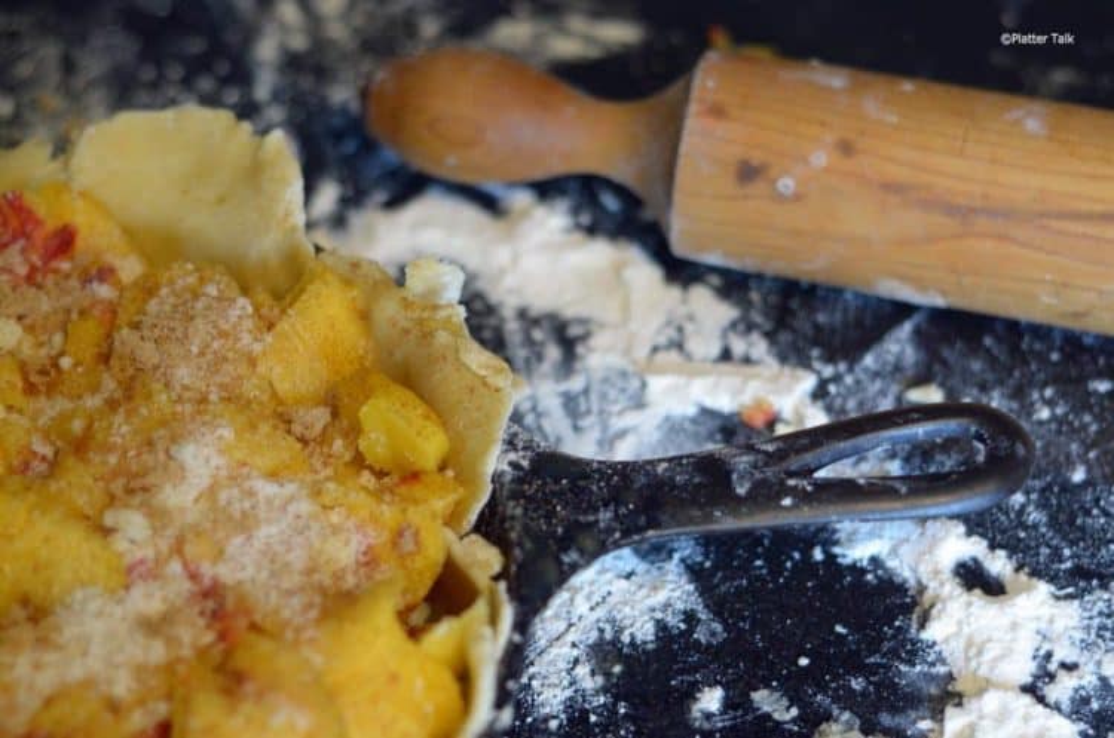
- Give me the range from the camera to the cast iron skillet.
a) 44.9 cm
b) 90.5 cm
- a
